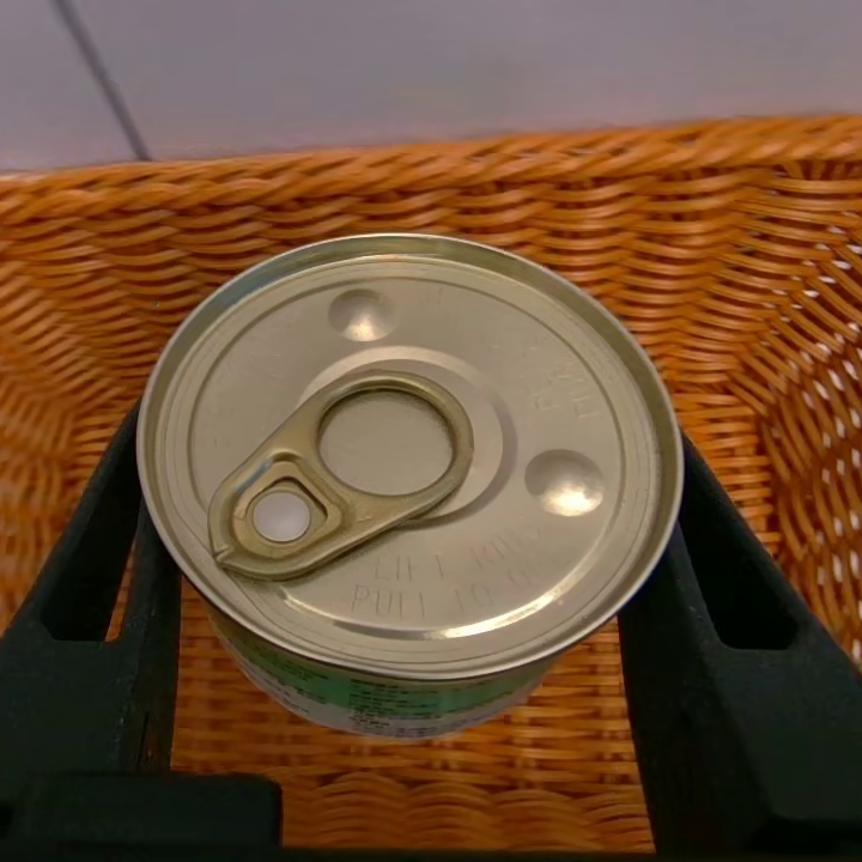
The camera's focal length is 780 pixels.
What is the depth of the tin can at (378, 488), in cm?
9.8
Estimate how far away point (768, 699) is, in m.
0.07
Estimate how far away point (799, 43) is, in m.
0.17
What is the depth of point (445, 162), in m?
0.19
